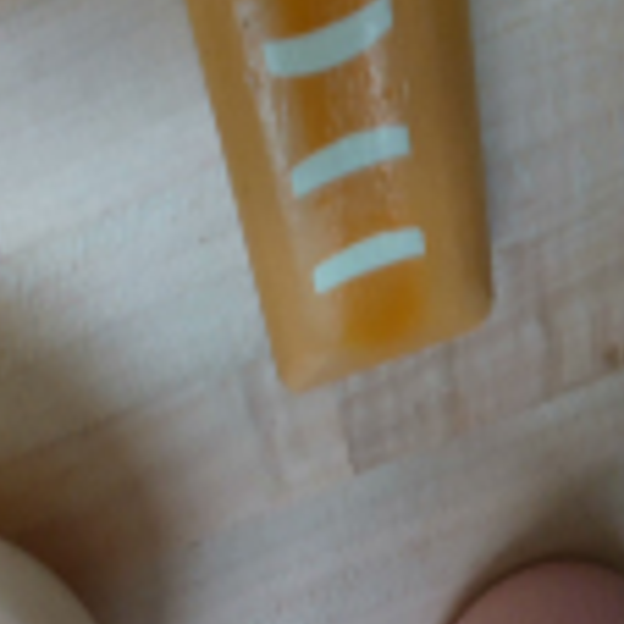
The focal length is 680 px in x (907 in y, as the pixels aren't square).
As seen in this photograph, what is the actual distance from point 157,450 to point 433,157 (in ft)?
0.291

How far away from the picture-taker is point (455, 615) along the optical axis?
0.197 meters

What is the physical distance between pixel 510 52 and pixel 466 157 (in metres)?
0.024

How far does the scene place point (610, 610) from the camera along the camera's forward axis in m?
0.173

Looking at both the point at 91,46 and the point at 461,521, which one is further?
the point at 461,521

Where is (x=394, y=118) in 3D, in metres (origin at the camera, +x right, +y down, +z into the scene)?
(0.015, -0.026, 0.120)

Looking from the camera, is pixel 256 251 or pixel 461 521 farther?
pixel 461 521

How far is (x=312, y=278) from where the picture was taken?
5.14 inches

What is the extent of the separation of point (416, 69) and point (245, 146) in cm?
3.2

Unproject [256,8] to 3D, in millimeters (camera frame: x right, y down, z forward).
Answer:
(-9, -38, 113)

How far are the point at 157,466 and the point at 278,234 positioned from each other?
0.066m

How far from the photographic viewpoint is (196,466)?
0.172 m

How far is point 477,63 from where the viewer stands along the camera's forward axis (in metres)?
0.140

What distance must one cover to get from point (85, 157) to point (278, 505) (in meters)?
0.081

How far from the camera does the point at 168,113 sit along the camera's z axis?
0.140 m

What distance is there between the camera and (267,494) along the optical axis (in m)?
0.177

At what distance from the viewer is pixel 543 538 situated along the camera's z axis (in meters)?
0.187

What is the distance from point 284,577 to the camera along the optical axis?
0.188 metres

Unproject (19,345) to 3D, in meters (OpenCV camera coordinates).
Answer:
(-0.066, 0.006, 0.157)
